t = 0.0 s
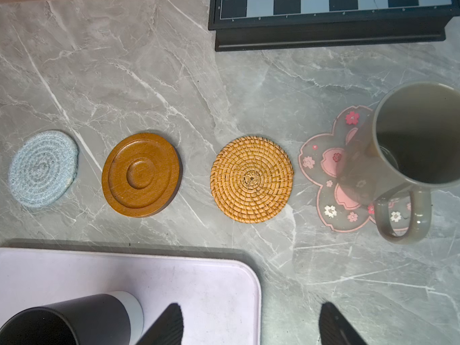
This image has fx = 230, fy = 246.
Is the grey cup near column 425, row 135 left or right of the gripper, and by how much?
right: 17.0 centimetres
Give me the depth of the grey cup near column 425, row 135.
21.8 centimetres
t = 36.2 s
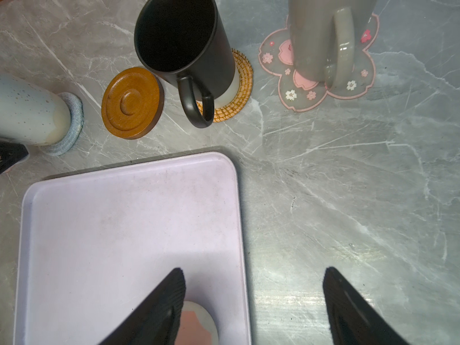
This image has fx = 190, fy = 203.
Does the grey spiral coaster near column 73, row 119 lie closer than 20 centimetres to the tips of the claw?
no
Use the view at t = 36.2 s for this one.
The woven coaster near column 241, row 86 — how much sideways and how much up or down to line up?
left: 1.4 centimetres, up: 5.9 centimetres
